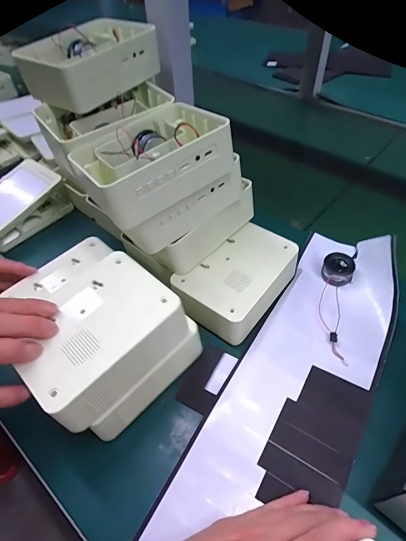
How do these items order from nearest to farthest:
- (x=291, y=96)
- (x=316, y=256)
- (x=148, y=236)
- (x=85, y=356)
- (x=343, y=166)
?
1. (x=85, y=356)
2. (x=148, y=236)
3. (x=316, y=256)
4. (x=343, y=166)
5. (x=291, y=96)

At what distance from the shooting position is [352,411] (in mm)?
347

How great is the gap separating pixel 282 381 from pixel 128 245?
0.846 feet

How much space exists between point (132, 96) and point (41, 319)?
305 millimetres

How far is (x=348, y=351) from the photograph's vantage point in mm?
385

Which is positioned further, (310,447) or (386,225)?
(386,225)

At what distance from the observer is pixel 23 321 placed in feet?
0.926

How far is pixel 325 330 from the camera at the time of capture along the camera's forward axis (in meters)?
0.401

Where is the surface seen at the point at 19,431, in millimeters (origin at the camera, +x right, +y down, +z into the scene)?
(-154, 135, 287)

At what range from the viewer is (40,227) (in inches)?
21.95

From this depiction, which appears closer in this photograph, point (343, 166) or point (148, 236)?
point (148, 236)

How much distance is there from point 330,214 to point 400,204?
11.4 centimetres

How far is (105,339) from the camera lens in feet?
0.963

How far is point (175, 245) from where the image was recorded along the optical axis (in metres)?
0.374

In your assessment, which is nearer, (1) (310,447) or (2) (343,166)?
(1) (310,447)

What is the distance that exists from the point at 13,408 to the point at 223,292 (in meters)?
0.226

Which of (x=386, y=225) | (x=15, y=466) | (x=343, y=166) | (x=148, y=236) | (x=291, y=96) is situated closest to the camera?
(x=148, y=236)

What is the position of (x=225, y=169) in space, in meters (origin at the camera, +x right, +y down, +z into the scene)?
(0.023, -0.104, 0.352)

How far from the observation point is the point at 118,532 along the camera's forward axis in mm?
301

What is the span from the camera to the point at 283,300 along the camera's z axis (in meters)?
0.428

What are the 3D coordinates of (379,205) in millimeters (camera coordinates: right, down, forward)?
(284, -105, 551)

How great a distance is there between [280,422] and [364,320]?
0.525 feet

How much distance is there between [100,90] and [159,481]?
0.410 m
